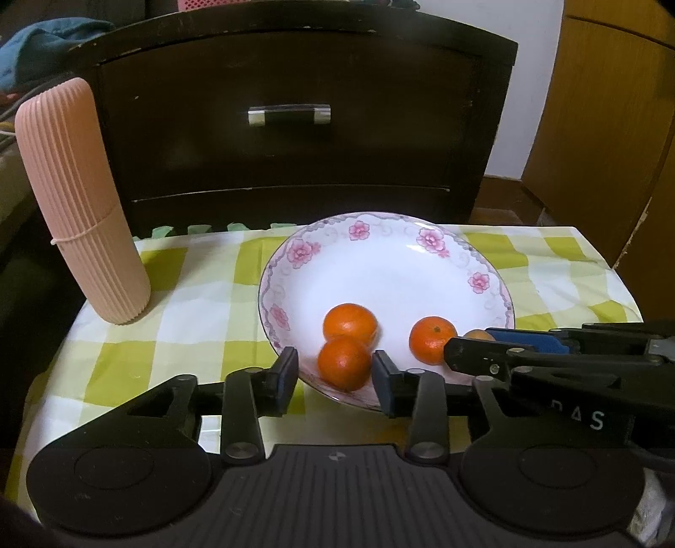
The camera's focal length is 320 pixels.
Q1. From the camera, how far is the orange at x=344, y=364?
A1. It's 165 mm away.

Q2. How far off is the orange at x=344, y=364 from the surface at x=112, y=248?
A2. Close to 175 mm.

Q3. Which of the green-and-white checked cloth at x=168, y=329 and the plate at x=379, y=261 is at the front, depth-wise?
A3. Pretty sure it's the green-and-white checked cloth.

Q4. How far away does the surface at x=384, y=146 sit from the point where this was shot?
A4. Roughly 360 mm from the viewpoint.

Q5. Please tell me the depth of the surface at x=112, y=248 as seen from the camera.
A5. The camera is 178 mm from the surface at x=112, y=248.

